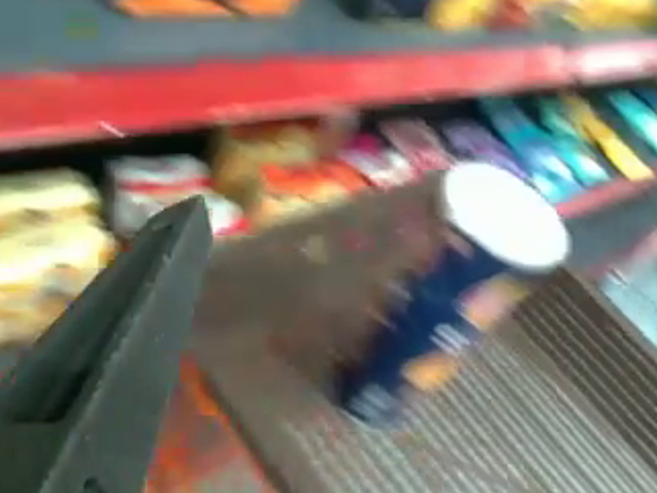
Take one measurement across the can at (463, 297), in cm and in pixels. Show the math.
Physical size ≈ 15.6 cm
Edges: (412, 395), (523, 183)
Size in pixels = √((523 - 412)² + (395 - 183)²) = 239 px
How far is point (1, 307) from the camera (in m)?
0.596
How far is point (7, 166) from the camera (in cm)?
61.5
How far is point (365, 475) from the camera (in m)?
0.462
